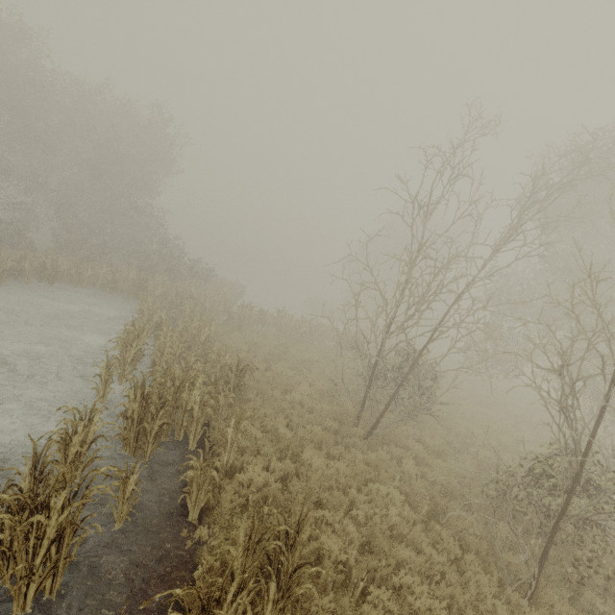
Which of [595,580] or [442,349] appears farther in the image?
[442,349]

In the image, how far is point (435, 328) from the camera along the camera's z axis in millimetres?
10039

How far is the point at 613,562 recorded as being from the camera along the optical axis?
6930mm

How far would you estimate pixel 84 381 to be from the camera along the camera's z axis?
31.2ft

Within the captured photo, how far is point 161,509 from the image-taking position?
5.80 meters

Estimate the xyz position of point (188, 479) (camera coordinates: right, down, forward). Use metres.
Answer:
(-2.46, 3.55, 6.37)

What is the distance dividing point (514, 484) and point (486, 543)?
2.28 meters

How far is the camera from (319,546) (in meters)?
4.29

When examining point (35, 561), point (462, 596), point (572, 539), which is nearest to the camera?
point (35, 561)

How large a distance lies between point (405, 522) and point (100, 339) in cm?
1297

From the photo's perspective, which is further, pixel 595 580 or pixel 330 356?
pixel 330 356

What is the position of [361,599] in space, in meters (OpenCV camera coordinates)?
(0.91, 4.91, 5.18)

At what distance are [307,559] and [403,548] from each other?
204cm

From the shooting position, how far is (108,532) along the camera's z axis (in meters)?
5.11

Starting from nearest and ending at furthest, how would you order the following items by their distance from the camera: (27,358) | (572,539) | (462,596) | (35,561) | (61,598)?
(35,561) < (61,598) < (462,596) < (572,539) < (27,358)

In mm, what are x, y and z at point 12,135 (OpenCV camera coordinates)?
(-20802, -12183, 21719)

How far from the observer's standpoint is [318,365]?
1611 centimetres

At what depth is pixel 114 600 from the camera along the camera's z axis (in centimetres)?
423

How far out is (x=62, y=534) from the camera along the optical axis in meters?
3.99

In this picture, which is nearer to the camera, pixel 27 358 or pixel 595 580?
pixel 595 580

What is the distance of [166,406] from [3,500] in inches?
143

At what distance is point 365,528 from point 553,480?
4536 millimetres

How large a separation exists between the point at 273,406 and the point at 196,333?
16.7 feet
